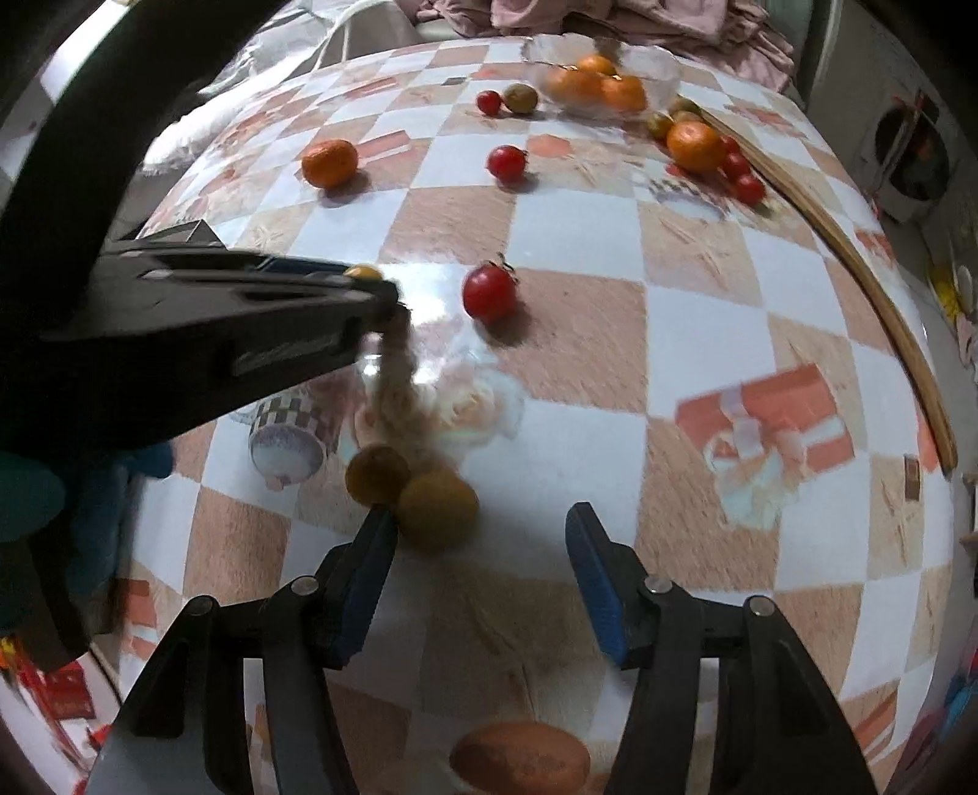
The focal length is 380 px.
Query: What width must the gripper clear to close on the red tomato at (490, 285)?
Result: 0.9 in
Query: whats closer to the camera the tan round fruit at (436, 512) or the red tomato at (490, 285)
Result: The tan round fruit
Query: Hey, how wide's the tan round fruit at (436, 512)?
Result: 1.0 in
